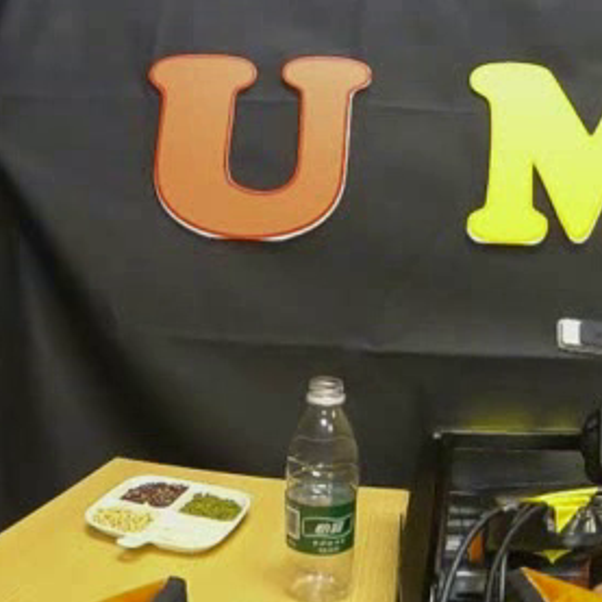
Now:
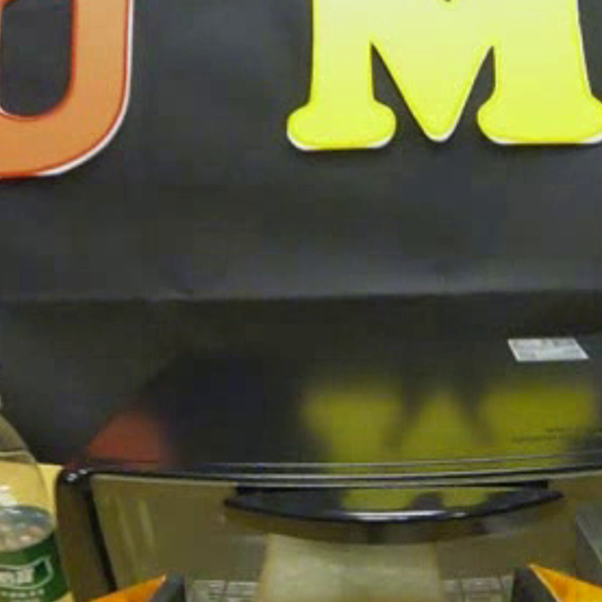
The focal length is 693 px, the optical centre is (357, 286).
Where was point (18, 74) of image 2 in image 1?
[249, 154]
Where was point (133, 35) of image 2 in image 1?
[349, 136]
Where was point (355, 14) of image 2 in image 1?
[521, 139]
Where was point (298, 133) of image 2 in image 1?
[475, 229]
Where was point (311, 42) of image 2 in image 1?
[488, 159]
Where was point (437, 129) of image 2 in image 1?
[577, 234]
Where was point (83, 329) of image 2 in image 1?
[288, 366]
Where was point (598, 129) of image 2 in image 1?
out of view
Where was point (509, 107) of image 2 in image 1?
out of view
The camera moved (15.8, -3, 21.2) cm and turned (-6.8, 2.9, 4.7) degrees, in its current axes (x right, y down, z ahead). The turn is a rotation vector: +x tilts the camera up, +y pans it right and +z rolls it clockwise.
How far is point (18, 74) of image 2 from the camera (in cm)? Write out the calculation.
Same point in image 1: (249, 154)
Lens distortion: too large to triangulate
Depth ≈ 66.3 cm
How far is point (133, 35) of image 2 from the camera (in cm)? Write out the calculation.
Same point in image 1: (349, 136)
Lens distortion: too large to triangulate
Depth ≈ 66.2 cm
